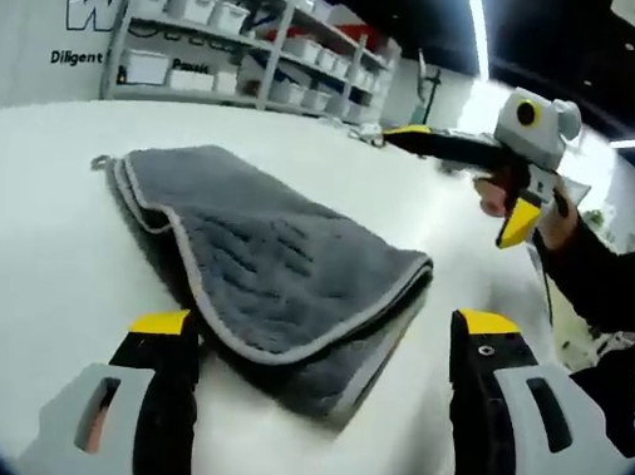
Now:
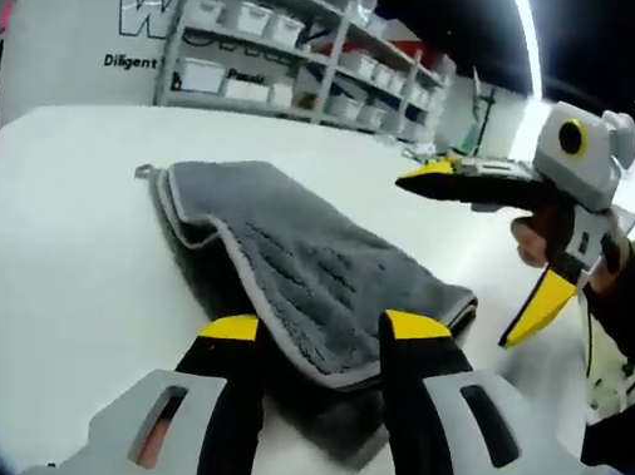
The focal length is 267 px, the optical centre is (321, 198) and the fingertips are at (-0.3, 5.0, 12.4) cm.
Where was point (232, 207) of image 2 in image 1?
[190, 188]
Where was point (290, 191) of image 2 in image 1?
[244, 172]
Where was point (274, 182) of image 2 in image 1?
[228, 164]
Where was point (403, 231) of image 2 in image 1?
[354, 203]
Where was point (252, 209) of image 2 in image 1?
[210, 192]
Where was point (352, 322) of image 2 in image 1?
[306, 292]
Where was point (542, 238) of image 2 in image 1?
[502, 190]
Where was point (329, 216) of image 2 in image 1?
[282, 193]
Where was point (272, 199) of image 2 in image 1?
[228, 181]
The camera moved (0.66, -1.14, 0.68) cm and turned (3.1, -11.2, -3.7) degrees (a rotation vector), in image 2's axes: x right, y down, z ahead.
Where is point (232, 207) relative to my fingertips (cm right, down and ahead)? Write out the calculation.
Same point in image 1: (190, 188)
Lens distortion: too large to triangulate
Depth ≈ 24.4 cm
Right of the camera ≈ -8.4 cm
Down from the camera ≈ 0.9 cm
Offset = (right, down, depth) − fingertips = (-8.4, 0.9, 24.4) − (-0.3, 5.0, 12.4) = (-8.1, -4.1, 12.0) cm
Would the fingertips close on that exact spot? no
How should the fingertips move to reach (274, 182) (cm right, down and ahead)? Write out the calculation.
Same point in image 1: (228, 164)
Lens distortion: too large to triangulate
Depth ≈ 32.4 cm
Right of the camera = (x − centre x) × depth / focal length = (274 − 321) × 32.4 / 267 = -5.7 cm
Down from the camera = (y − centre y) × depth / focal length = (182 − 198) × 32.4 / 267 = -1.9 cm
Offset = (right, down, depth) − fingertips = (-5.7, -1.9, 32.4) − (-0.3, 5.0, 12.4) = (-5.4, -6.9, 20.0) cm
Would the fingertips close on that exact spot? no
